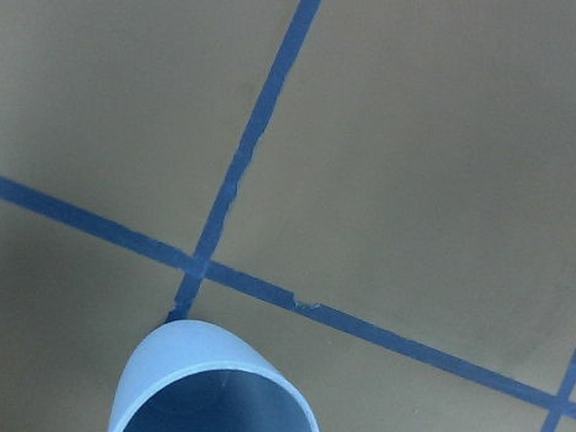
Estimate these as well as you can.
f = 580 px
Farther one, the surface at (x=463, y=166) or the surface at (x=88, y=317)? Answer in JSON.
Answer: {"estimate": "surface at (x=463, y=166)"}
